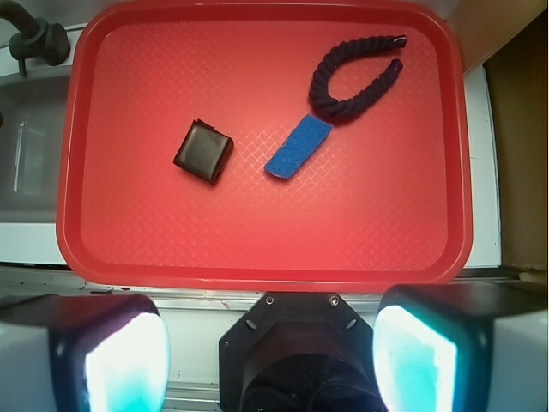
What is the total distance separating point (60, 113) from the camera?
0.27 m

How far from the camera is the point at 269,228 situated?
25.2 cm

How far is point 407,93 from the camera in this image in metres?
0.26

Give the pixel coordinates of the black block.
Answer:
[203,154]

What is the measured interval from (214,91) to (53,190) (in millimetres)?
184

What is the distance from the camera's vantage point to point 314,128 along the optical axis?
24.7 centimetres

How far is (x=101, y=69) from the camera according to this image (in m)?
0.26

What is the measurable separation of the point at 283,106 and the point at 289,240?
4.89 inches

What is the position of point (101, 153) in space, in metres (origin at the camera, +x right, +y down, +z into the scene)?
(-0.148, -0.053, 0.258)

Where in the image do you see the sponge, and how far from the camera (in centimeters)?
(298, 148), 24.6 centimeters

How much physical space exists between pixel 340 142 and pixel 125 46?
0.23m

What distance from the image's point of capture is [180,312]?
0.25 meters

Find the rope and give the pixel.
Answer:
[320,88]

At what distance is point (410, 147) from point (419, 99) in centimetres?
4.8

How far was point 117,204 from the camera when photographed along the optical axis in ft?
0.84

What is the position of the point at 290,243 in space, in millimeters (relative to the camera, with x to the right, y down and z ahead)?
(26, 29, 251)

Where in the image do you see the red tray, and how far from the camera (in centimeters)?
[258,249], 25.1 centimeters

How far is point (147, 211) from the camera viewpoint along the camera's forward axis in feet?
0.83
